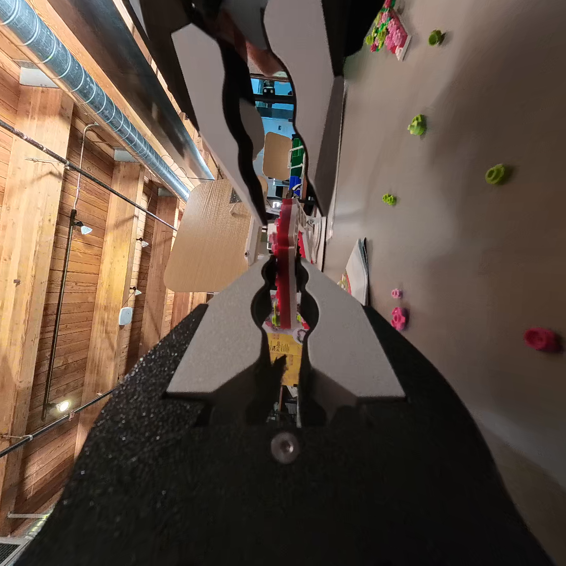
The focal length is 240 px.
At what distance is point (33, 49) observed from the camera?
1.613 meters

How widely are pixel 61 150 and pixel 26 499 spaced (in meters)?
3.763

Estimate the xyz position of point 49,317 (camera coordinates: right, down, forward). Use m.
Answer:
(-2.650, 0.390, 2.693)

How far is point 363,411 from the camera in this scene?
0.061 metres

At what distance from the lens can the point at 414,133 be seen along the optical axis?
16.7 centimetres

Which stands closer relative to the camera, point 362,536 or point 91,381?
point 362,536

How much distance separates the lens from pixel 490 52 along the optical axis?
11.2cm

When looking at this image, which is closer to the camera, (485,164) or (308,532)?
(308,532)

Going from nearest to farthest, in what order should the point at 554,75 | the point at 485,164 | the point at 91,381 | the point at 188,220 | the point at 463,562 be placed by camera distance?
1. the point at 463,562
2. the point at 554,75
3. the point at 485,164
4. the point at 188,220
5. the point at 91,381

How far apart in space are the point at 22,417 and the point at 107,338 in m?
1.264

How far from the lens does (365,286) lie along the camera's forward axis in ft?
0.768

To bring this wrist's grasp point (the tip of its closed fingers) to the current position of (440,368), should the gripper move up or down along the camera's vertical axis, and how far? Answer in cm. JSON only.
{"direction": "down", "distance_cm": 6.0}

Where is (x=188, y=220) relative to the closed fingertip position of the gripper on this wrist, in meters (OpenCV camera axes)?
(-0.255, -0.153, 0.490)

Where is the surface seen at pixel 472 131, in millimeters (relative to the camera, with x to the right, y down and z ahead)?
(95, -76, 119)

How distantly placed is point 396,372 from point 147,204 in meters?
5.154

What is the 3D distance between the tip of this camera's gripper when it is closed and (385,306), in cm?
10.0

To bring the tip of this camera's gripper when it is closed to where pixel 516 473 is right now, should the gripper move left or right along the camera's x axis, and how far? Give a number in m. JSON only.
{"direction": "right", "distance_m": 0.080}

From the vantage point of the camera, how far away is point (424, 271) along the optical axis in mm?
147

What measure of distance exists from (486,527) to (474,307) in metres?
0.090

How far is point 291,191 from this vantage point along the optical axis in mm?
1978

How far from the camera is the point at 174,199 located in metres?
4.715

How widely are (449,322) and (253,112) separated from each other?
0.569ft

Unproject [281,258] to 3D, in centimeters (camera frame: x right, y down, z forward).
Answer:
(-0.1, -1.4, 12.9)

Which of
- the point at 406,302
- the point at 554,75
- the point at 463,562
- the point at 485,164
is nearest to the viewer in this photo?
the point at 463,562

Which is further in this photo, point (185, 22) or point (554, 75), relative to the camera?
point (185, 22)

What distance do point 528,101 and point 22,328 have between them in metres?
3.163

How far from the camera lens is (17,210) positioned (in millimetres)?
2142
